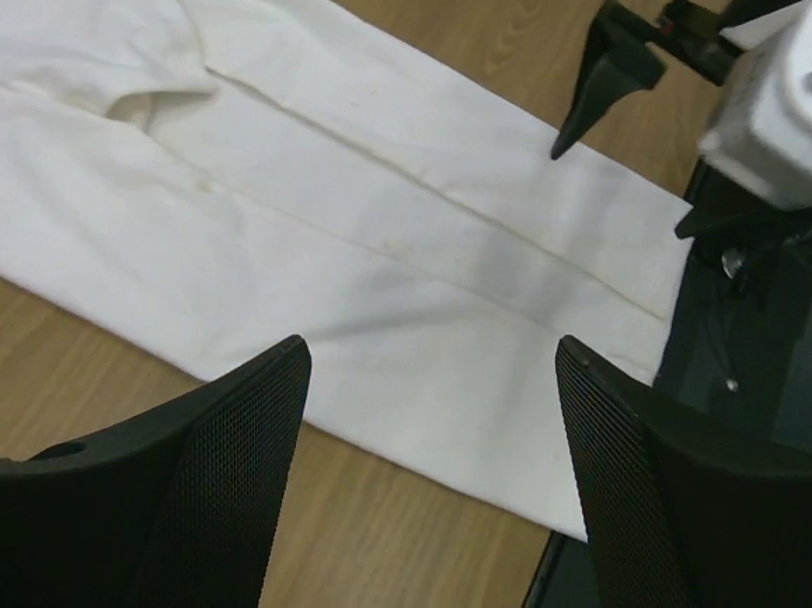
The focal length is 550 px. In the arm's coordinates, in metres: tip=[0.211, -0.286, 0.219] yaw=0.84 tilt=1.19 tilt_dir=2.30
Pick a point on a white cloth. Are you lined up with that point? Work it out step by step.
White cloth: pixel (239, 170)
Where the gripper would land if lowered straight down: (352, 403)
Offset right in the image ≈ -0.081 m
Offset up in the image ≈ 0.143 m
Image right, in the arm's axes = (cos(yaw), sin(yaw)) = (cos(0.84), sin(0.84)) = (0.667, 0.745)
Image up, in the arm's axes = (-sin(yaw), cos(yaw)) = (-0.745, 0.667)
Move = offset right × image right + offset up × image up = -0.081 × (0.667, 0.745) + 0.143 × (-0.745, 0.667) = (-0.161, 0.035) m
Target = tip + move = (0.211, -0.286) + (-0.161, 0.035) = (0.050, -0.251) m
Length of the move = √((-0.161)² + 0.035²) = 0.165 m
Lined up (within 0.02 m)? 0.165 ≥ 0.02, so no
